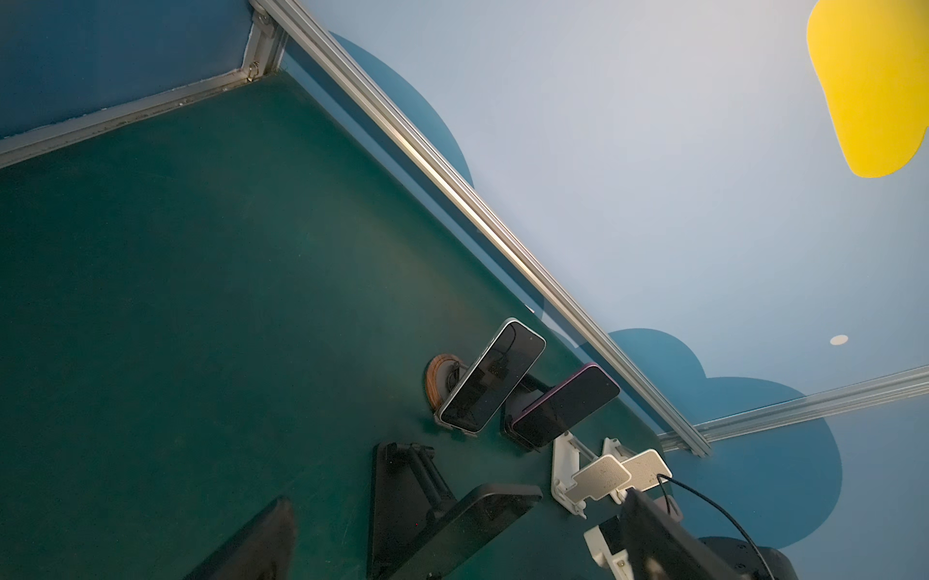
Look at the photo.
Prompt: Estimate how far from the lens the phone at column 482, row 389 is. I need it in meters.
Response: The range from the camera to the phone at column 482, row 389 is 0.379 meters.

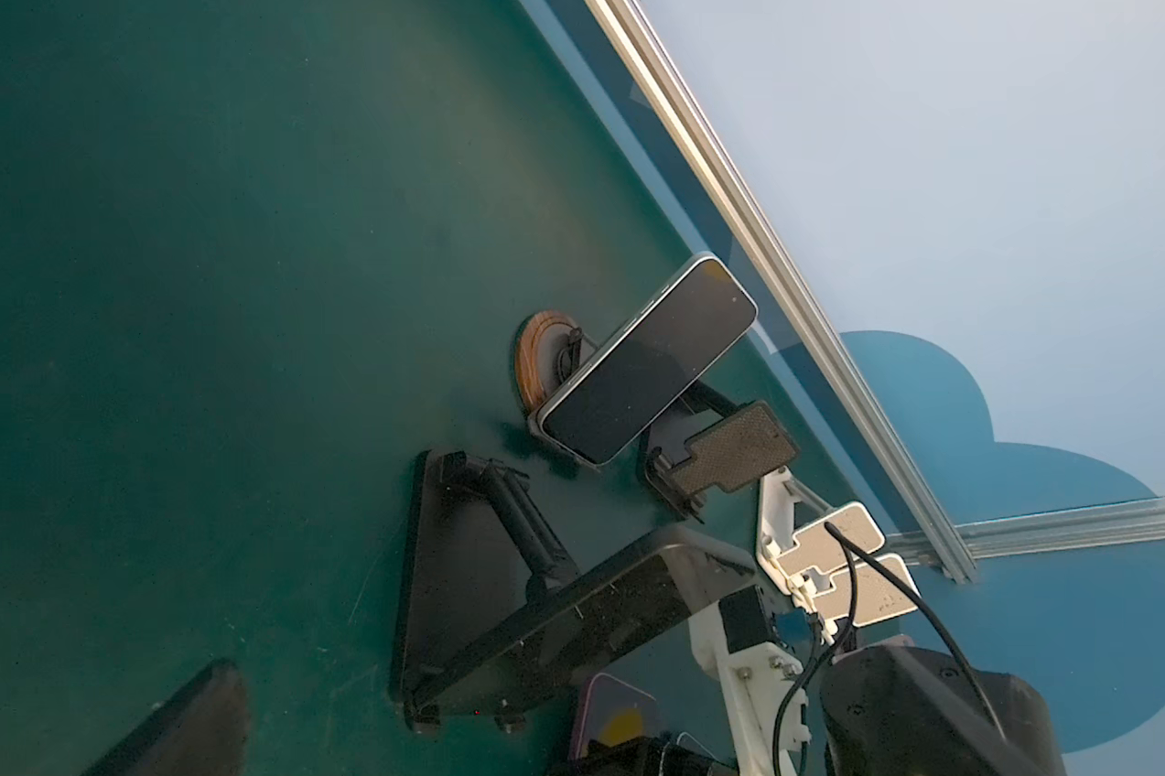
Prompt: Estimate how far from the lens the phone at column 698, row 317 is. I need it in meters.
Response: The range from the camera to the phone at column 698, row 317 is 0.368 meters.

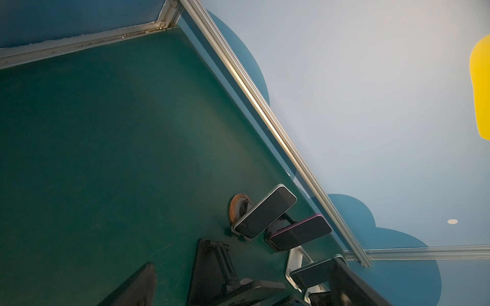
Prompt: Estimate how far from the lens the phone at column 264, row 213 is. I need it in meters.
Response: The range from the camera to the phone at column 264, row 213 is 0.368 meters.

